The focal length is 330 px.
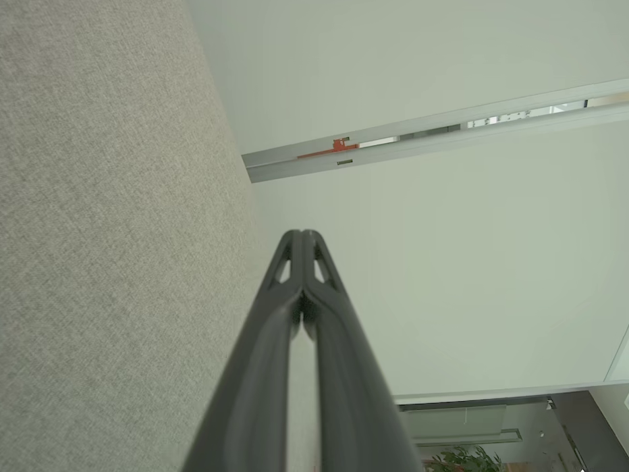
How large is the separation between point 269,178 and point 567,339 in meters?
1.019

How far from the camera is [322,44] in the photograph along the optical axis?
61.0cm

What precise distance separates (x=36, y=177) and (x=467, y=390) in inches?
54.55

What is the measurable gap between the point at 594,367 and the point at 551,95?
3.119ft

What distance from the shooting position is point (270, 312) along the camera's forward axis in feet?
0.238

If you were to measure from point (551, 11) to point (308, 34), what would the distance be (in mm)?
426

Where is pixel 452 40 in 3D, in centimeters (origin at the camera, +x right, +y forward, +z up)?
(25.3, 59.9, 35.8)

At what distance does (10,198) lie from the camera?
131 millimetres

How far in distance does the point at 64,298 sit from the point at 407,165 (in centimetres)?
70.3

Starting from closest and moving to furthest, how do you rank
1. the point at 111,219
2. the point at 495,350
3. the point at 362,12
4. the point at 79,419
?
the point at 79,419 → the point at 111,219 → the point at 362,12 → the point at 495,350

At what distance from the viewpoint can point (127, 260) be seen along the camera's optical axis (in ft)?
0.636

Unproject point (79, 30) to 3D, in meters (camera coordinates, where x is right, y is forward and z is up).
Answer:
(-0.139, 0.175, 0.121)

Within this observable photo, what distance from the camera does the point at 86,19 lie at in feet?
0.597

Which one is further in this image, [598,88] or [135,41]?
[598,88]

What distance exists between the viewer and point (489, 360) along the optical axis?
1.113 m

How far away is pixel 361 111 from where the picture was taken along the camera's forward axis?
26.72 inches

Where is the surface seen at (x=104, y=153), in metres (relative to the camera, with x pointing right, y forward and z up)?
(-0.125, 0.184, 0.049)

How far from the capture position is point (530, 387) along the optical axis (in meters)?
1.177

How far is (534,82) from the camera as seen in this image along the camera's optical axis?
0.633m

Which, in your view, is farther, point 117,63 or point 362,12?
point 362,12

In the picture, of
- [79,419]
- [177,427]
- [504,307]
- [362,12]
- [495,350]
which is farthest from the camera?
[495,350]

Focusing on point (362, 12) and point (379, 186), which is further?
point (379, 186)

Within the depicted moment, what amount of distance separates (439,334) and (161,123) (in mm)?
1027
